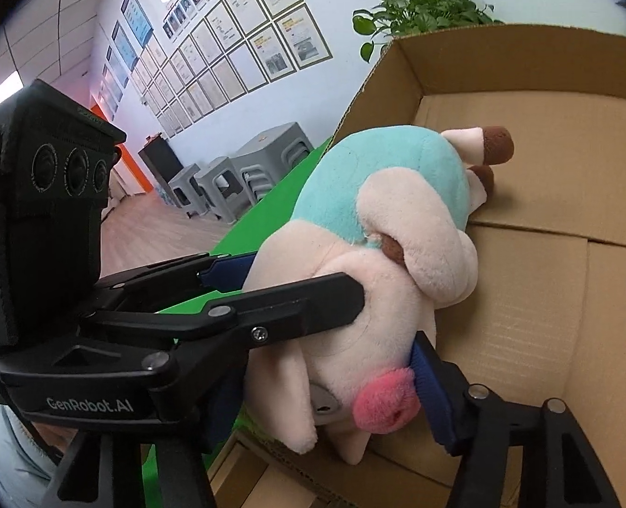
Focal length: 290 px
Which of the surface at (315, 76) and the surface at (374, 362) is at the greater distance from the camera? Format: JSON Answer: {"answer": "surface at (315, 76)"}
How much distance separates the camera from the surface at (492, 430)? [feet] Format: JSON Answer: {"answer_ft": 0.2}
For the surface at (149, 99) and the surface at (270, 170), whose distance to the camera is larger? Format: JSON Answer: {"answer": "surface at (149, 99)"}
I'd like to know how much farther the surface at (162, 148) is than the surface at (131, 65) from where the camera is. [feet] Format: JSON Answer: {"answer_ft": 2.9}
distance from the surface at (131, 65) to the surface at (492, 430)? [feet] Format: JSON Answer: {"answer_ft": 14.0}
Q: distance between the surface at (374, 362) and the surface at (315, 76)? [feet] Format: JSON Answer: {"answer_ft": 5.9}
